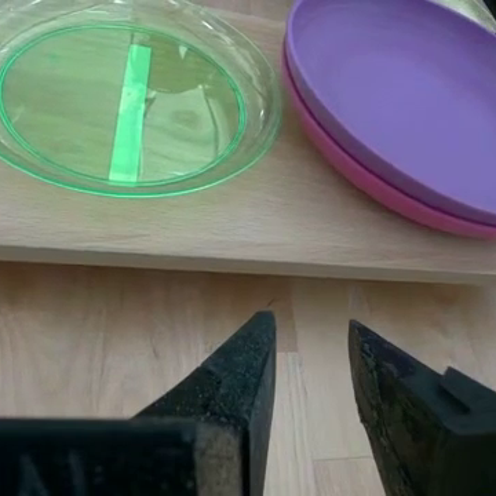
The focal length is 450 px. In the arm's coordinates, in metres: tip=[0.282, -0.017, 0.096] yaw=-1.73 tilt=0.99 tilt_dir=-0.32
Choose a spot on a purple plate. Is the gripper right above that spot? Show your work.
Purple plate: pixel (430, 98)
Going straight down, the gripper lands at: (251, 401)
Offset right in the picture ≈ 0.110 m
Offset up in the picture ≈ 0.194 m
Picture right, in the arm's axes = (cos(yaw), sin(yaw)) = (cos(-1.73), sin(-1.73)) = (-0.159, -0.987)
Picture up, in the arm's axes = (-sin(yaw), cos(yaw)) = (0.987, -0.159)
Move = offset right × picture right + offset up × picture up = 0.110 × (-0.159, -0.987) + 0.194 × (0.987, -0.159) = (0.174, -0.139) m
New position = tip + move = (0.282, -0.017) + (0.174, -0.139) = (0.456, -0.156) m
Length of the move = √(0.174² + (-0.139)²) = 0.223 m
Lined up (within 0.02 m)? 0.223 ≥ 0.02, so no
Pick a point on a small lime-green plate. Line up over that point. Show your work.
Small lime-green plate: pixel (115, 91)
Going straight down, the gripper lands at: (251, 401)
Offset right in the picture ≈ -0.075 m
Offset up in the picture ≈ 0.149 m
Picture right, in the arm's axes = (cos(yaw), sin(yaw)) = (cos(-1.73), sin(-1.73)) = (-0.159, -0.987)
Picture up, in the arm's axes = (-sin(yaw), cos(yaw)) = (0.987, -0.159)
Move = offset right × picture right + offset up × picture up = -0.075 × (-0.159, -0.987) + 0.149 × (0.987, -0.159) = (0.159, 0.050) m
New position = tip + move = (0.282, -0.017) + (0.159, 0.050) = (0.441, 0.033) m
Length of the move = √(0.159² + 0.050²) = 0.167 m
Lined up before moving (within 0.02 m)? 0.167 ≥ 0.02, so no
